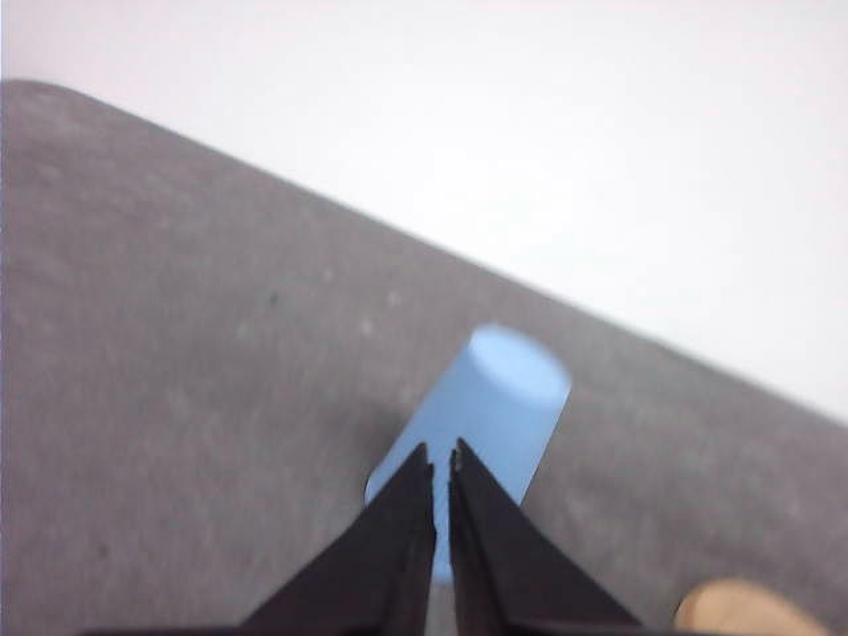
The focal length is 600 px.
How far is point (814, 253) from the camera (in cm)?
74.5
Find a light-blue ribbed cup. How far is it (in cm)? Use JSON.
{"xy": [498, 398], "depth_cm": 28.0}
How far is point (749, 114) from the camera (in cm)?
67.5
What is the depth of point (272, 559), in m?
0.278
